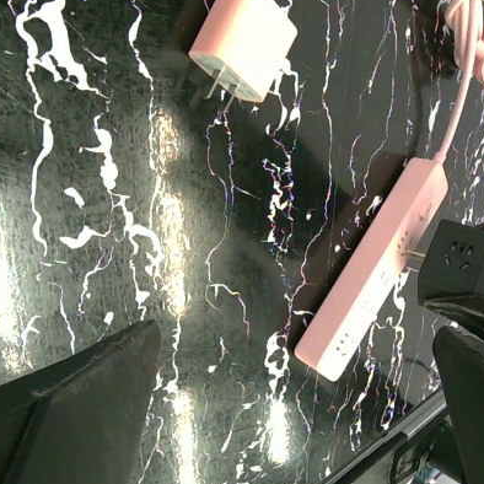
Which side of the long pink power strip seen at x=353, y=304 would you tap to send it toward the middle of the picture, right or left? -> Right.
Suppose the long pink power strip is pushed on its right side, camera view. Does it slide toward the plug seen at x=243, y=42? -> Yes.
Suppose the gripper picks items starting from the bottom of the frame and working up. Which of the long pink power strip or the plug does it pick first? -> The long pink power strip.
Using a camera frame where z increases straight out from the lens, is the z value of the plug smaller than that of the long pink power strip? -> Yes.
